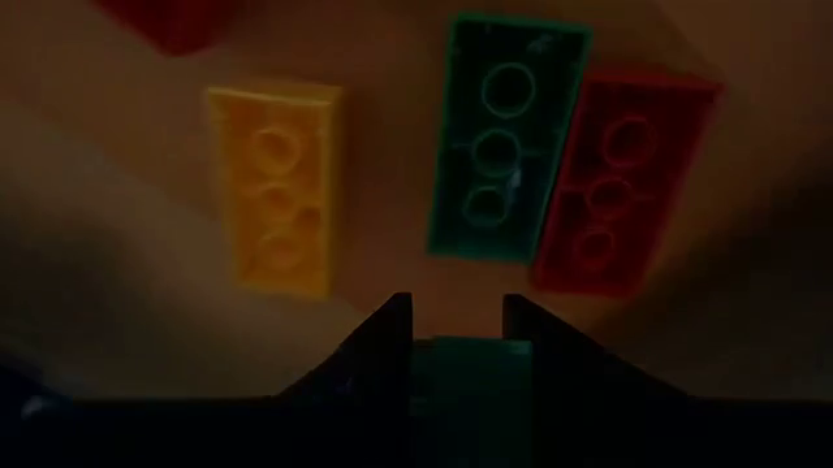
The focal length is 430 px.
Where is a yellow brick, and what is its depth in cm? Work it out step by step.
Position in the image: (275, 185)
Endpoints: (225, 191), (340, 191)
Span in pixels = 340 - 225 = 115 px
Physical span ≈ 3.3 cm
Depth = focal length · physical span / span in pixels = 430 · 3.3 / 115 = 12.3 cm
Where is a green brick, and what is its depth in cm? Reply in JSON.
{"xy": [469, 360], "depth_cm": 8.0}
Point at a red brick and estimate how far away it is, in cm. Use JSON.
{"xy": [612, 183], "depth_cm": 11.4}
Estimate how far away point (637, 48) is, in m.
0.113
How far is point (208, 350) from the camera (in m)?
0.192
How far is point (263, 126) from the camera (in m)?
0.112
